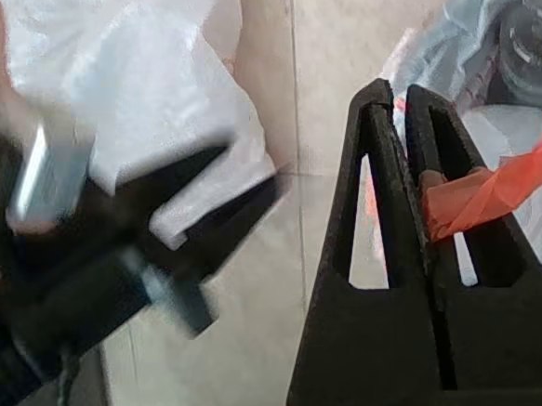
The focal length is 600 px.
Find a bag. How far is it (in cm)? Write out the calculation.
Pixel: (124, 46)
Edge pixels: (9, 76), (238, 38)
Size in the image = sqrt((238 - 9)^2 + (76 - 38)^2) = 232 px
Actual size ≈ 24.9 cm
Depth = focal length * actual size / size in the image = 600 * 24.9 / 232 = 64.4 cm
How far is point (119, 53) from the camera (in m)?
0.593
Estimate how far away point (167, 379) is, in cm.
90.5
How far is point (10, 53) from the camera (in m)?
0.635
